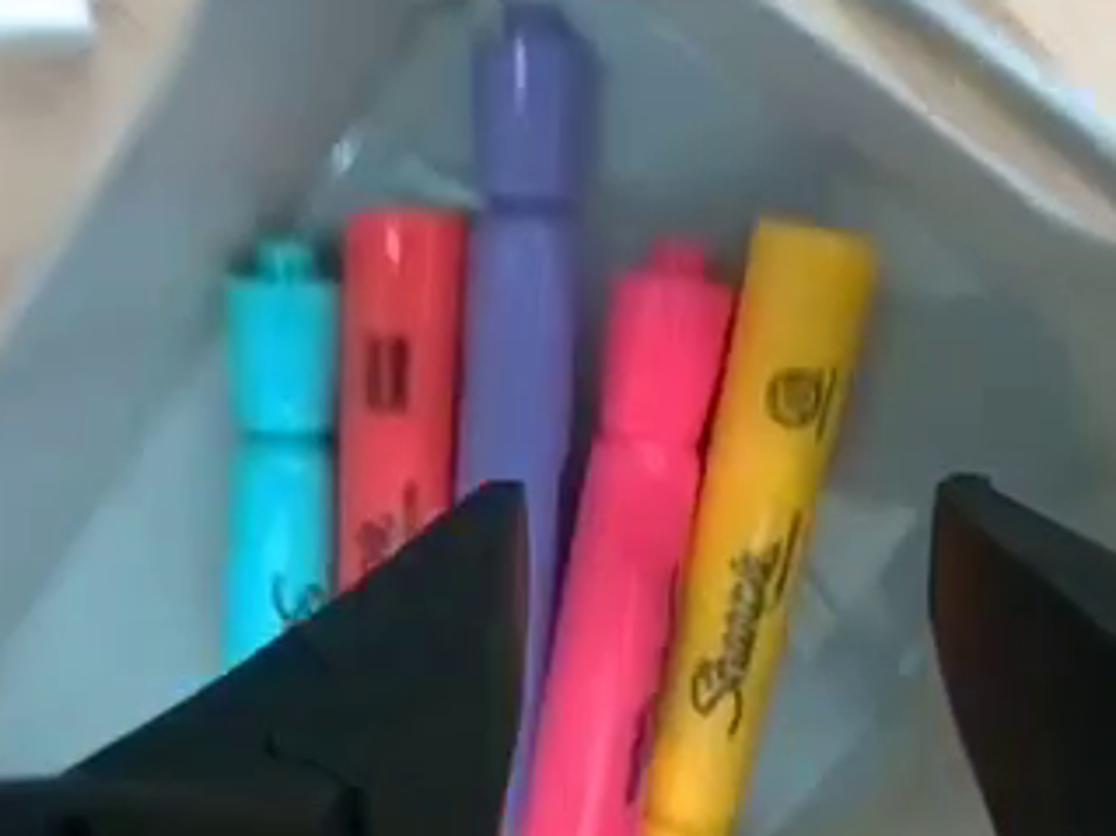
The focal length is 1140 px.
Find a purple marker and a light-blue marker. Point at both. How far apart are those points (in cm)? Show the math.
Purple marker: pixel (533, 61), depth ≈ 16.3 cm
Light-blue marker: pixel (278, 295), depth ≈ 17.0 cm
Offset in the image plane ≈ 5.1 cm
Depth offset = 17.0 - 16.3 = 0.7 cm
Distance = √(offset in the image plane² + depth offset²) = √(5.1² + 0.7²) = 5.1 cm
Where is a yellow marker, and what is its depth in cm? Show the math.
Pixel: (806, 288)
Edge pixels: (683, 593), (786, 615)
Size in pixels = √((786 - 683)² + (615 - 593)²) = 105 px
True size ≈ 1.5 cm
Distance from the camera = focal length · true size / size in pixels = 1140 · 1.5 / 105 = 16.3 cm
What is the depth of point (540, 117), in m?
0.164
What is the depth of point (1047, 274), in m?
0.147
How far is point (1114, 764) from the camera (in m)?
0.074
